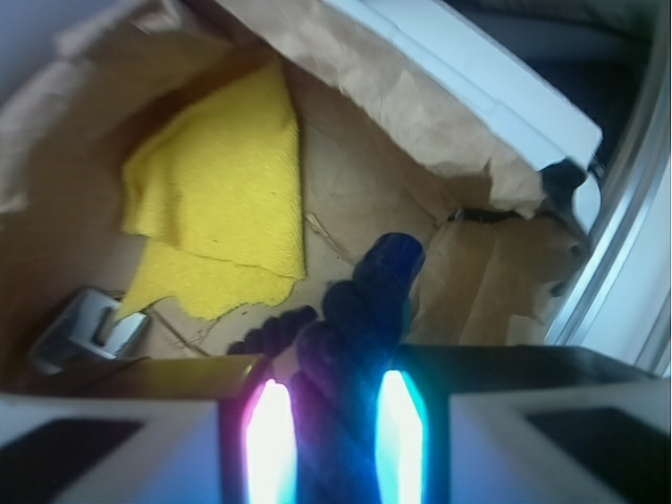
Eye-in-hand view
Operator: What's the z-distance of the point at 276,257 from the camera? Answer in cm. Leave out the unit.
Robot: 20
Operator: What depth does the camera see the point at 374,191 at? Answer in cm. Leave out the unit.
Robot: 21
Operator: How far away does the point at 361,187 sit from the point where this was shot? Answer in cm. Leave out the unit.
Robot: 21
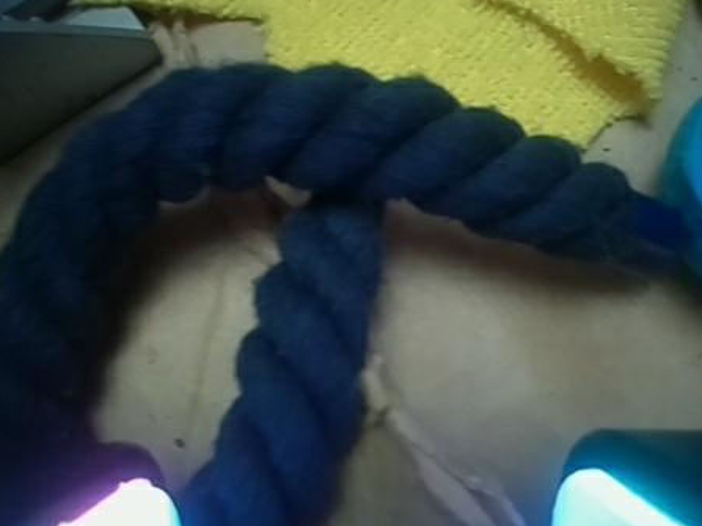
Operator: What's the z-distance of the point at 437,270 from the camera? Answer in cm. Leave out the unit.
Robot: 10
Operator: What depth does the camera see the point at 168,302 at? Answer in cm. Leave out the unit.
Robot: 10
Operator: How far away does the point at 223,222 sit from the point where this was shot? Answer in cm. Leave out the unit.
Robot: 10
